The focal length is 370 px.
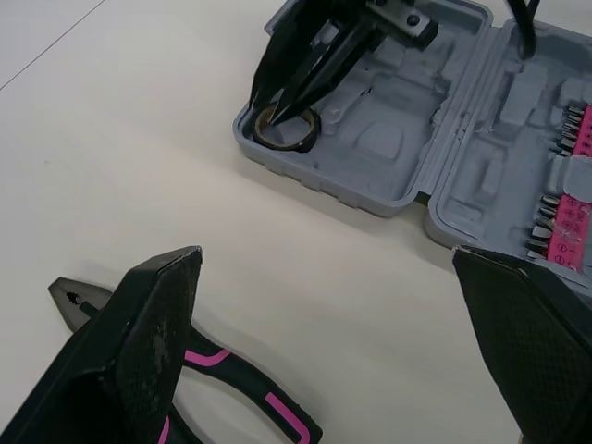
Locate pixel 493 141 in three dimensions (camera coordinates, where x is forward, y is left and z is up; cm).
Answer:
(23.5, -12.7, 5.3)

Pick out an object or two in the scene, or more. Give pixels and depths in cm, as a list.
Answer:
- brown tape roll [299,139]: 23.5 cm

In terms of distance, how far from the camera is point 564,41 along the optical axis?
25.9 cm

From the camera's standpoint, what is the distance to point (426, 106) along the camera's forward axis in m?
0.25

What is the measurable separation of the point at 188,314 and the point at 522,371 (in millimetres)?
74

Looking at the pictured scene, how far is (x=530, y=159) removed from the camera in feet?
0.76

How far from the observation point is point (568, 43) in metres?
0.26

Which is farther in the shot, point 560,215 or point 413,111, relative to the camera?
point 413,111

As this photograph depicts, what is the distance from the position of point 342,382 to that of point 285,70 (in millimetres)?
179

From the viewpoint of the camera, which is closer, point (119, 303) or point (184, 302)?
point (119, 303)

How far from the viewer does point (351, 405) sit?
7.04 inches

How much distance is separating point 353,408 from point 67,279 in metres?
0.17

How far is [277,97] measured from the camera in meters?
0.24

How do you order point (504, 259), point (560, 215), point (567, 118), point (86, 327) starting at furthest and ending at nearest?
point (567, 118)
point (560, 215)
point (504, 259)
point (86, 327)

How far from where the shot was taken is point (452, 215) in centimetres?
21.1

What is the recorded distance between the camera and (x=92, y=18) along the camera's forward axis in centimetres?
30.9

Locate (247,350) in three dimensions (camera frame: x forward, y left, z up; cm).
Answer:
(19.0, 2.6, -6.6)

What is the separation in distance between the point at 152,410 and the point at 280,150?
182mm
